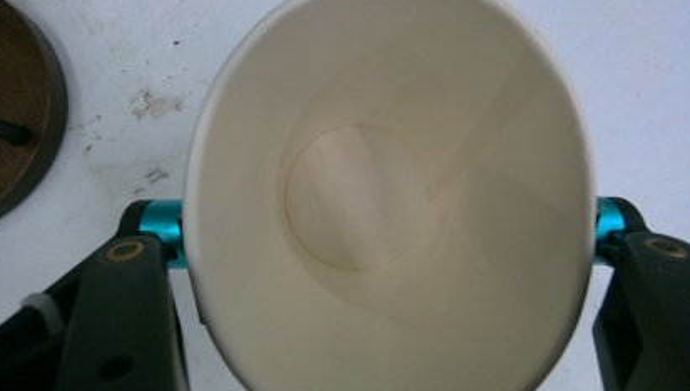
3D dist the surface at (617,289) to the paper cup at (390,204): 6.2 cm
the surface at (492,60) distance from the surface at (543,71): 1.0 cm
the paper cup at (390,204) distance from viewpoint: 11.4 cm
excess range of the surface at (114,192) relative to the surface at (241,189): 7.0 cm
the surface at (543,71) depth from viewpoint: 7.0 cm
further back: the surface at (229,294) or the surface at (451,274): The surface at (451,274)
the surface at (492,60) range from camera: 7.5 cm
